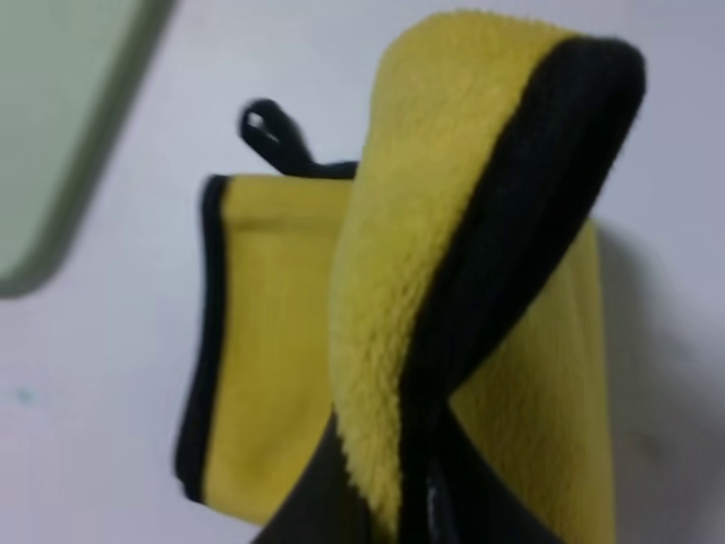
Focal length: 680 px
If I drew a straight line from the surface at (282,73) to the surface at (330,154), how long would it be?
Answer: The surface at (330,154) lies at a distance from the surface at (282,73) of about 4.5 centimeters.
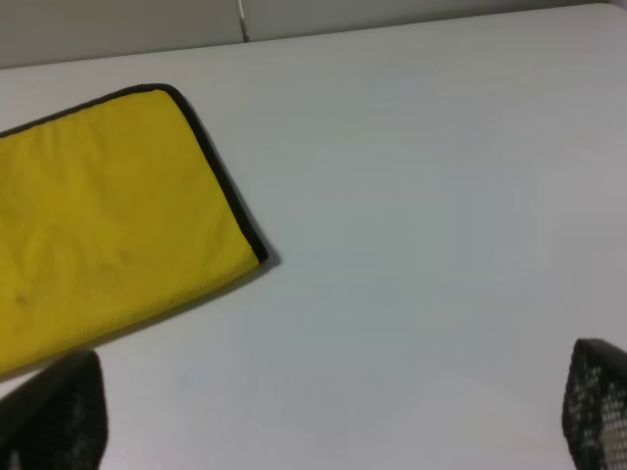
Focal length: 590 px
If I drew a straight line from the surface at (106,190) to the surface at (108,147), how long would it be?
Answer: The surface at (108,147) lies at a distance from the surface at (106,190) of about 6.0 centimeters.
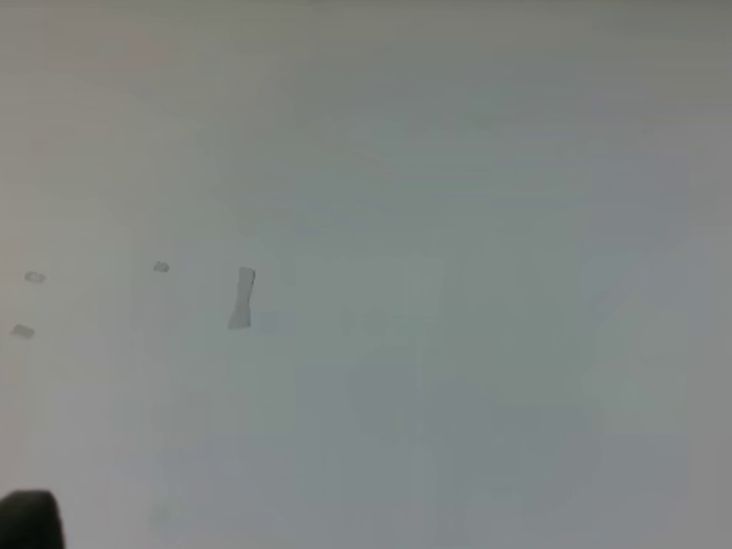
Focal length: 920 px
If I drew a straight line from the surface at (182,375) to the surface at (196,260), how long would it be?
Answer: The surface at (196,260) lies at a distance from the surface at (182,375) of about 8.0 centimeters.
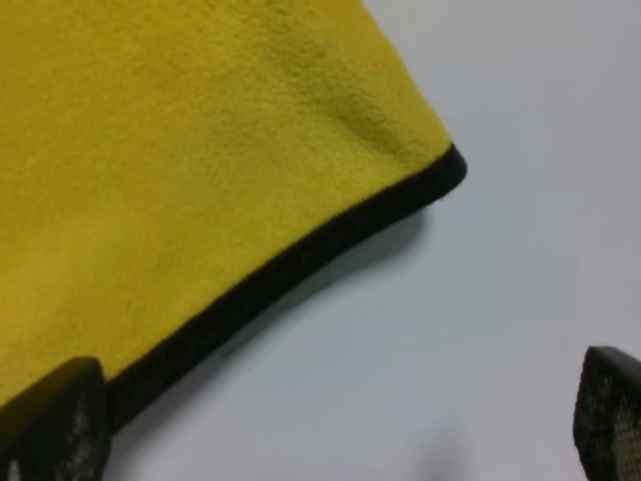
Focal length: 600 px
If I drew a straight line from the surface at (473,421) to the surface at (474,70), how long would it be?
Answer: The surface at (474,70) lies at a distance from the surface at (473,421) of about 11.1 centimeters.
